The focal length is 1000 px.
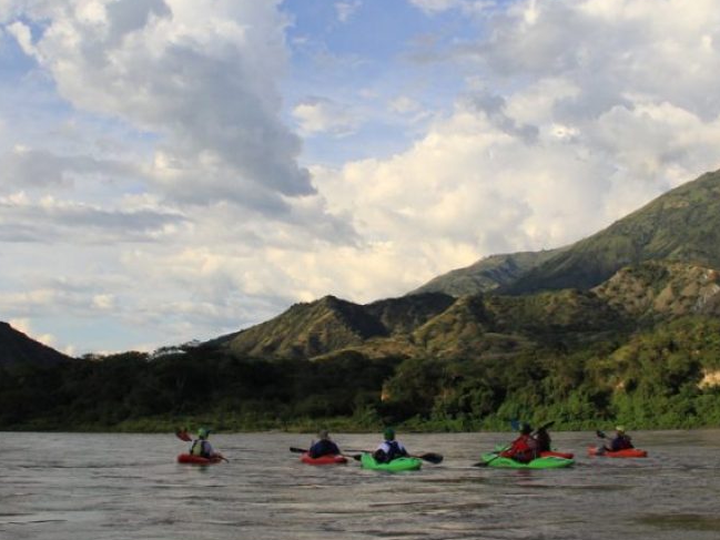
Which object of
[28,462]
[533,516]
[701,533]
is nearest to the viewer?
[701,533]

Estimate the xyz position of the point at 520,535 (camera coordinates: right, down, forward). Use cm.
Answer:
(313, 517, 1982)

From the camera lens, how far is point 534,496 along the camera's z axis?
95.8 ft

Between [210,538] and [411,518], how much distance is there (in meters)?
5.58

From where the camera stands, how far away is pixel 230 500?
28.8 meters

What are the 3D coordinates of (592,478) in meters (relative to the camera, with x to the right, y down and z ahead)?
(8.14, 7.29, 35.48)

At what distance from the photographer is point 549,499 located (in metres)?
28.0

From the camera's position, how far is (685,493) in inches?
1113

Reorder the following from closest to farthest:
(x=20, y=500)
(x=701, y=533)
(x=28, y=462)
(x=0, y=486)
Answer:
(x=701, y=533), (x=20, y=500), (x=0, y=486), (x=28, y=462)

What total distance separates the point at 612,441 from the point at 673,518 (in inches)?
1023

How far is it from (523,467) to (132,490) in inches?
618

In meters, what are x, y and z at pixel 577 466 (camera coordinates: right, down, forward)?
(9.12, 8.24, 42.57)

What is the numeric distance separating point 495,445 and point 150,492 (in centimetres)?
4324

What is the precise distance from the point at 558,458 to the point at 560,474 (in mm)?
1815

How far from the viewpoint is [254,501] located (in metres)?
28.4

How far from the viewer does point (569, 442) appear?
2827 inches

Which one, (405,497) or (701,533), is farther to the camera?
(405,497)

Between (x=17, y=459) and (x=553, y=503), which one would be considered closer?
(x=553, y=503)

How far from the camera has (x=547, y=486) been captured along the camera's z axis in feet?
108

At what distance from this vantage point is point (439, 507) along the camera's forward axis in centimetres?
2611

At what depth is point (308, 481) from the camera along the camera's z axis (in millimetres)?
36850

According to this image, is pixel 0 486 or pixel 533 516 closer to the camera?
pixel 533 516

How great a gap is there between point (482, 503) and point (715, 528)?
8.05 meters
